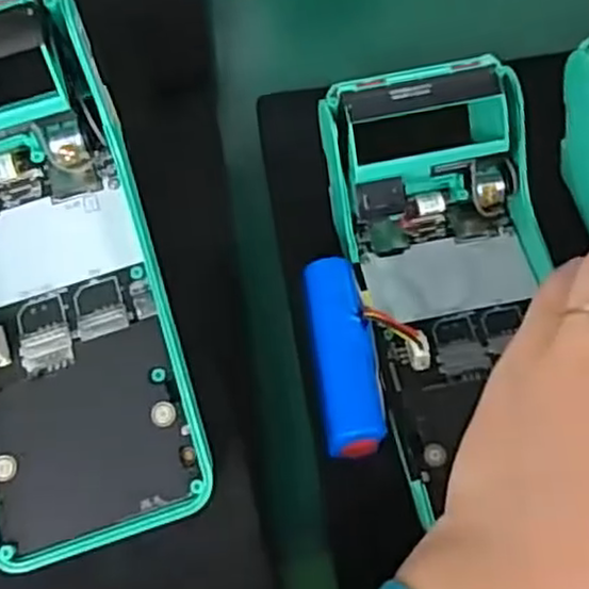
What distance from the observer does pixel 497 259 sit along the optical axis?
0.308 metres

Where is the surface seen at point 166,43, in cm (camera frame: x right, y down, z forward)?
(-6.8, -13.3, 37.7)

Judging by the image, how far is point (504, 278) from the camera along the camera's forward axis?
0.999 ft

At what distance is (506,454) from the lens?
24.2cm

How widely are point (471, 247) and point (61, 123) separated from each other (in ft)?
0.562

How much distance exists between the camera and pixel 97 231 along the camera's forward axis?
0.840 ft

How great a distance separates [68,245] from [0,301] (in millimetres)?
29

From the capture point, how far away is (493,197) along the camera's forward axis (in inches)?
11.69

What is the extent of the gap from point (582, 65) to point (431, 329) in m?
0.122

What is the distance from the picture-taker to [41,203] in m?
0.256

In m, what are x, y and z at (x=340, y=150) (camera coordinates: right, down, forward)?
(0.017, -0.056, 0.282)

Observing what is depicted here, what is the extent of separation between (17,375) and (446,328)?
0.523ft

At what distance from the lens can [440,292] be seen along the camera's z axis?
304mm

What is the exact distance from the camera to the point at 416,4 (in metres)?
0.654

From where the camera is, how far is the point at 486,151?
0.938 ft

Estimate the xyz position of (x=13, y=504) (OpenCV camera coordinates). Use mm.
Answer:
(-89, 65, 242)
